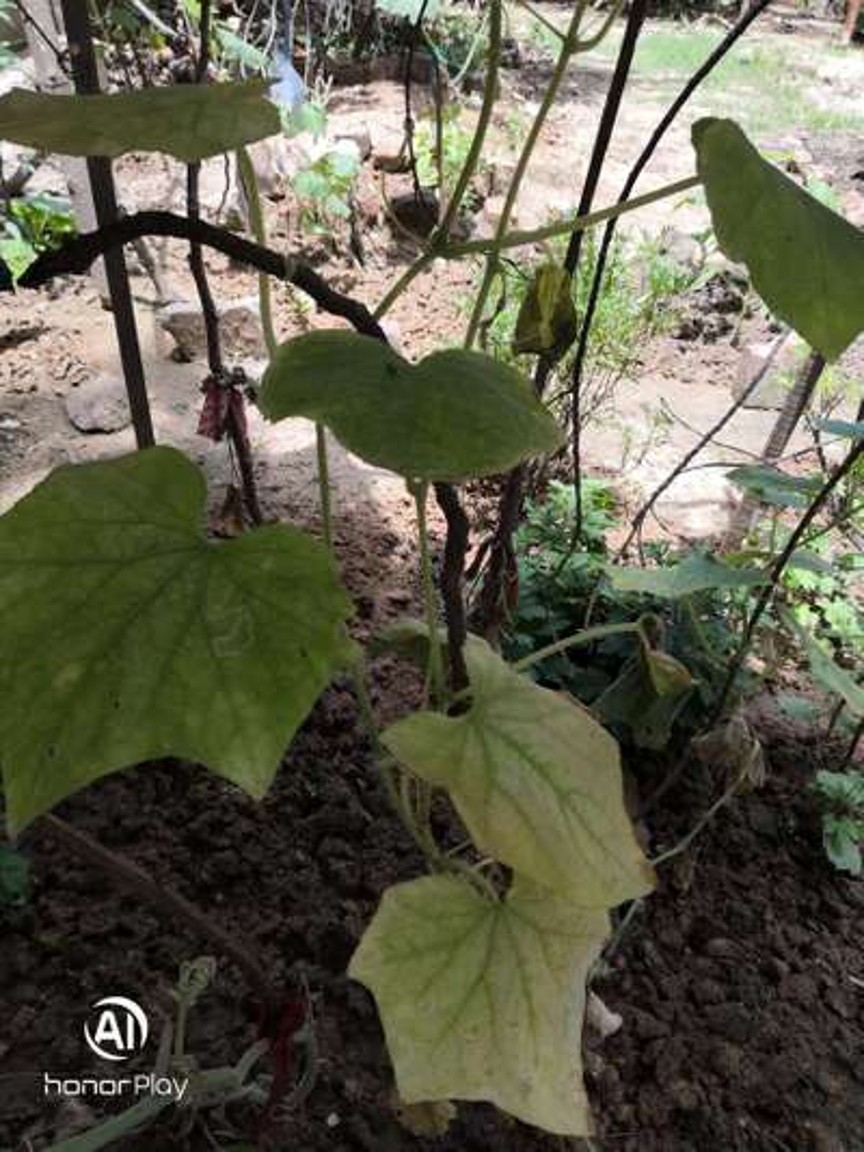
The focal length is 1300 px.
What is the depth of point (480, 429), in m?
0.511
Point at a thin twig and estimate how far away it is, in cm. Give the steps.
Pixel: (208, 238)
Edges: (39, 256), (372, 316)
Span in the image = √((372 - 39)² + (316 - 256)²) = 338 px
Actual span ≈ 14.5 cm
Depth = focal length · actual span / span in the image = 1300 · 14.5 / 338 = 55.8 cm
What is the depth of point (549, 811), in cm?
55.9
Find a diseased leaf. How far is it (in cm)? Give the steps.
Pixel: (411, 405)
Edges: (266, 372), (560, 439)
Span in the image = √((560 - 266)² + (439 - 372)²) = 302 px
Actual span ≈ 12.0 cm
Depth = focal length · actual span / span in the image = 1300 · 12.0 / 302 = 51.7 cm
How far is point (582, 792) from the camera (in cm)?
56.5
